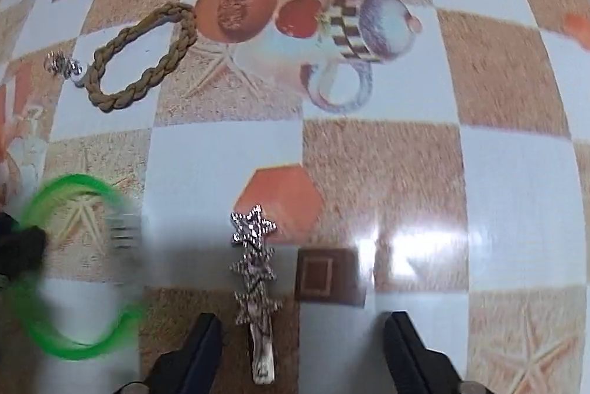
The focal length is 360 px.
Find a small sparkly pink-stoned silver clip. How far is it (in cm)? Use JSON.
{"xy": [250, 228], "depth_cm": 13.3}
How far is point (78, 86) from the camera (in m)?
0.148
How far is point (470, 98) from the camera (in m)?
0.135
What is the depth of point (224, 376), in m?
0.125
